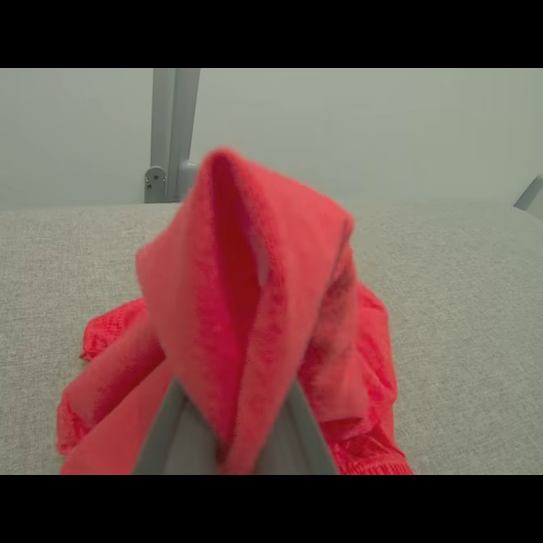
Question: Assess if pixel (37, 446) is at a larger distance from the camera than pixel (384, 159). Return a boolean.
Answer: False

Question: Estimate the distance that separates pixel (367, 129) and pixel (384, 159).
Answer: Going straight from pixel (367, 129) to pixel (384, 159) covers 3.8 inches.

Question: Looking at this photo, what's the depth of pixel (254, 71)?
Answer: The distance between the camera and pixel (254, 71) comes out to 24.2 inches.

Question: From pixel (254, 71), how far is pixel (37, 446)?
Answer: The real-world distance between pixel (254, 71) and pixel (37, 446) is approximately 23.8 inches.

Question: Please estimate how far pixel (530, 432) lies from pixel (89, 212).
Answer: Going straight from pixel (530, 432) to pixel (89, 212) covers 14.9 inches.

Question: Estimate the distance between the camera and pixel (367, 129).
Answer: Pixel (367, 129) lies at roughly 30.8 inches from the camera.

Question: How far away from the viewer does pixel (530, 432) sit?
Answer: The depth of pixel (530, 432) is 10.5 inches.

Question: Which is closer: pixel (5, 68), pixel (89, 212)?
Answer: Between pixel (5, 68) and pixel (89, 212), the one that comes first in depth is pixel (89, 212).

